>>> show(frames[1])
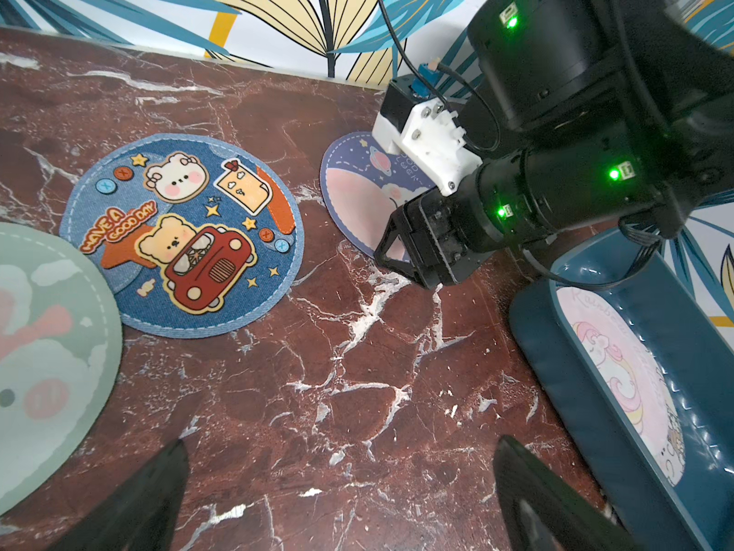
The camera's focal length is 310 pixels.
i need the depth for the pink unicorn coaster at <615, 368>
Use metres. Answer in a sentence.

Measured from the camera, the pink unicorn coaster at <615, 368> is 0.384 m away.

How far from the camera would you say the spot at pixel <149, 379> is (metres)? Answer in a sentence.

The distance from the camera to the spot at pixel <149, 379> is 0.196 m.

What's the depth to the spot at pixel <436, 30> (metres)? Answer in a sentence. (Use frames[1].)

The distance between the lens and the spot at pixel <436, 30> is 0.442 m.

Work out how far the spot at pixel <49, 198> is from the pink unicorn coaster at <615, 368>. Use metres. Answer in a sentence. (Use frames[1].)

The actual distance between the spot at pixel <49, 198> and the pink unicorn coaster at <615, 368> is close to 0.571 m.

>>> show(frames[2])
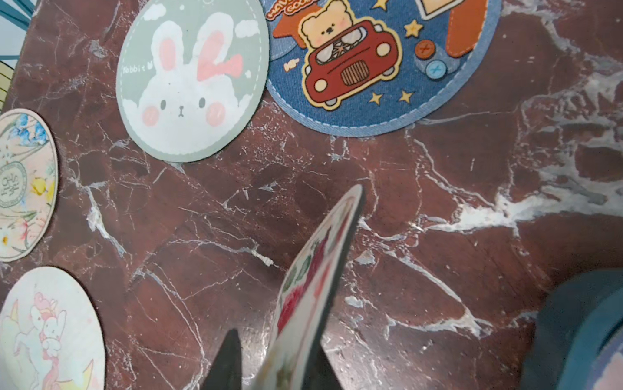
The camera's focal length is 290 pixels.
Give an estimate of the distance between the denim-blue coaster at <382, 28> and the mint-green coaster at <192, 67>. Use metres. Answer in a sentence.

As the crow flies, the denim-blue coaster at <382, 28> to the mint-green coaster at <192, 67> is 0.173 m.

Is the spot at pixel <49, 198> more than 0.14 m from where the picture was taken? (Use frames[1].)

yes

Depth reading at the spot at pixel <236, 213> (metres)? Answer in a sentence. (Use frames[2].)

The camera is separated from the spot at pixel <236, 213> by 0.254 m.

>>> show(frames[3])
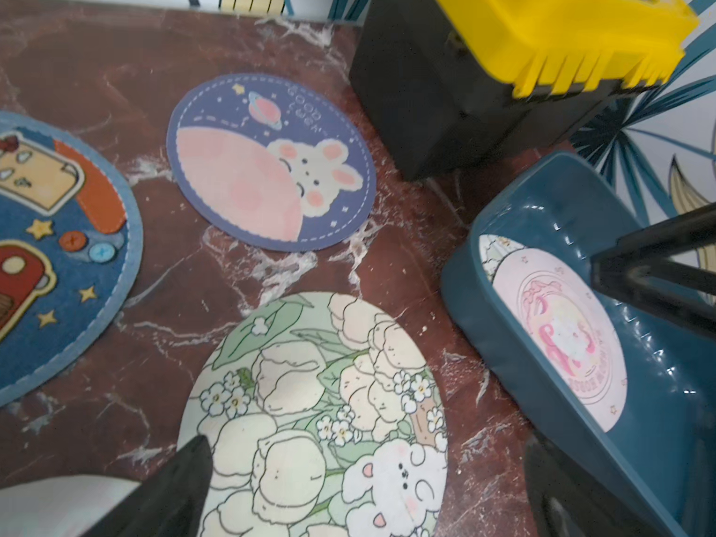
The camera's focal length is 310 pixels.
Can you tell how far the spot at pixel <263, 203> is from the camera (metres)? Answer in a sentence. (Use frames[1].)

The range from the camera to the spot at pixel <263, 203> is 0.283 m.

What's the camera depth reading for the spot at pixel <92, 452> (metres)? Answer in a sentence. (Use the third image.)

From where the picture was taken, the spot at pixel <92, 452> is about 0.168 m away.

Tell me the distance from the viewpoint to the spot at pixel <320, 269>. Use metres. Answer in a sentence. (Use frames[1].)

The distance from the camera to the spot at pixel <320, 269> is 0.286 m.

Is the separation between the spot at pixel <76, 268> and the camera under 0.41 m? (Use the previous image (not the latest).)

yes

